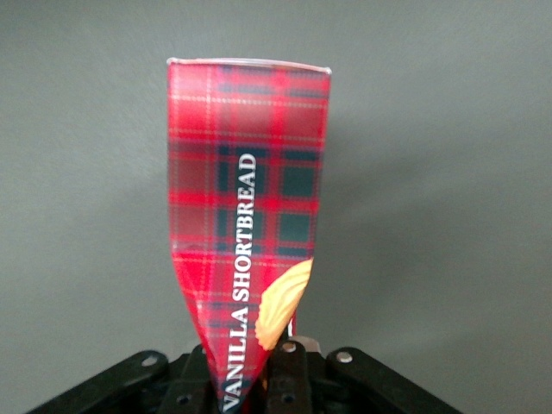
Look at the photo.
Query: the box at column 251, row 198 vs the spot at column 135, row 327, which is further away
Result: The spot at column 135, row 327.
Query: Need depth of the spot at column 31, row 245 from the camera. Roughly is fine. Spell it out.
Result: Twenty-seven centimetres.
Query: Of the spot at column 372, row 71 and the spot at column 432, row 292, which sits deeper in the scene?
Result: The spot at column 432, row 292.
Query: The spot at column 99, row 303 closer than 53 centimetres to the lens? Write 1 for yes and 0 for no.
Result: 1
Query: What distance separates the spot at column 124, row 278 from the camera? Roughly is fine. Spell it out.
Result: Twenty-eight centimetres.
Query: What depth would a depth sensor at the camera report for the spot at column 17, row 185? Roughly is fine. Spell it out.
Result: Twenty-six centimetres.
Query: What is the direct line distance between the box at column 251, row 198 and the spot at column 17, row 185? Roughly is fine. Spell it out.
Result: Twenty-seven centimetres.
Query: Let me check the distance from the spot at column 372, row 71 to the spot at column 124, row 278. Roughly is fine. Spell it out.
Result: Twenty-six centimetres.
